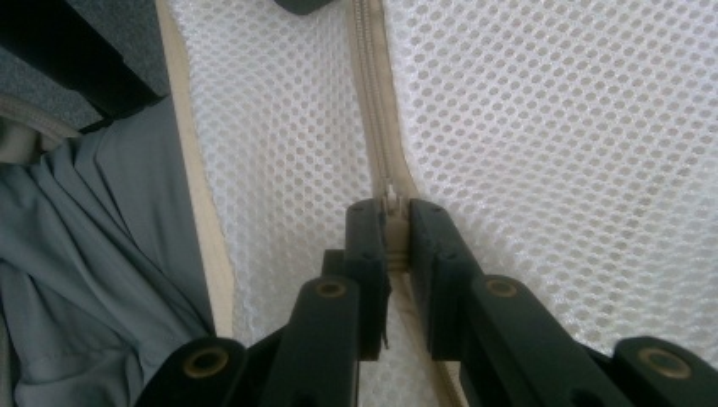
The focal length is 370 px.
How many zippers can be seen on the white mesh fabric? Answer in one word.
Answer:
One
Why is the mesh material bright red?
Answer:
It isn't red; it's white.
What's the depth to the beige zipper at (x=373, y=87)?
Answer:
Approx. 12.3 centimeters
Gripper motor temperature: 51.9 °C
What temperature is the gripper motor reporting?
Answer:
The gripper motor is reporting 51.9 °C.
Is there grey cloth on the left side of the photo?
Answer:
Yes, there is grey cloth on the left side.
